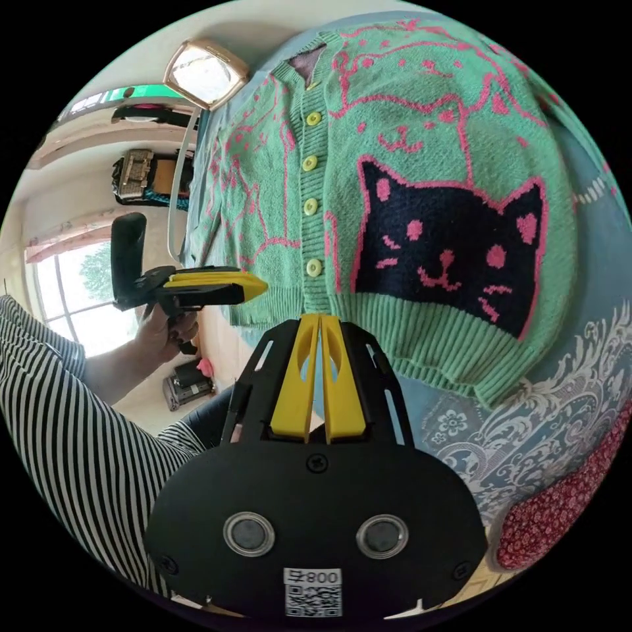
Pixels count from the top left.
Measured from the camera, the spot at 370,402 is 0.067 meters away.
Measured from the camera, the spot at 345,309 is 0.214 meters away.
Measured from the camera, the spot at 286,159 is 0.225 meters away.
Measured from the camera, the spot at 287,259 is 0.270 meters away.
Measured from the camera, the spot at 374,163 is 0.142 meters away.
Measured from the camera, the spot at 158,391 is 2.902 meters away.
